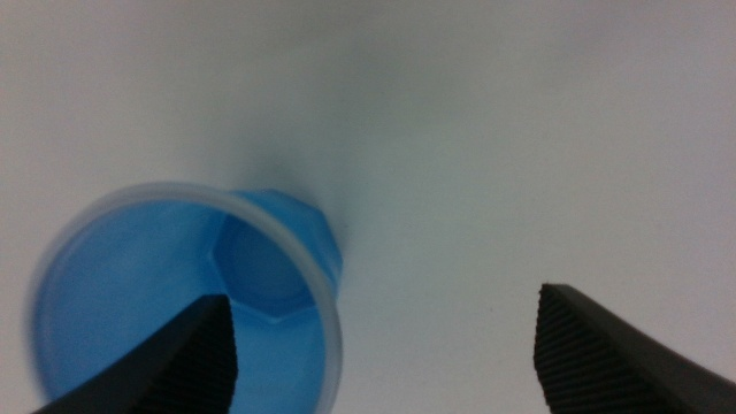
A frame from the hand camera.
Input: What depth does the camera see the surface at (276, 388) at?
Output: 182 millimetres
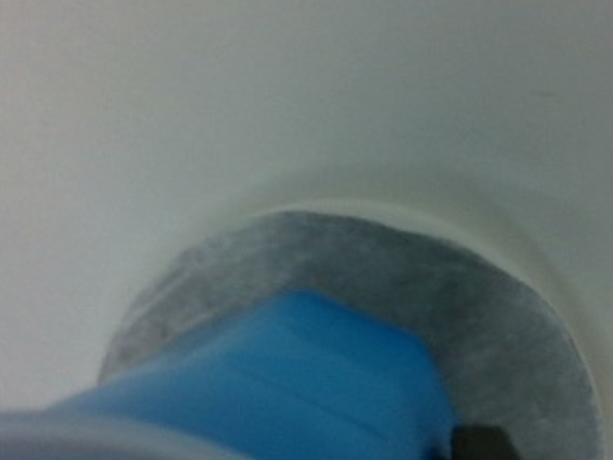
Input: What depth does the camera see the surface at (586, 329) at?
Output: 146 millimetres
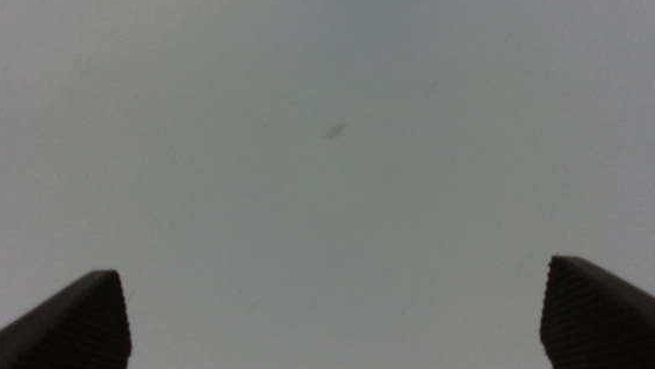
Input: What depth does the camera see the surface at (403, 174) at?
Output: 281 millimetres
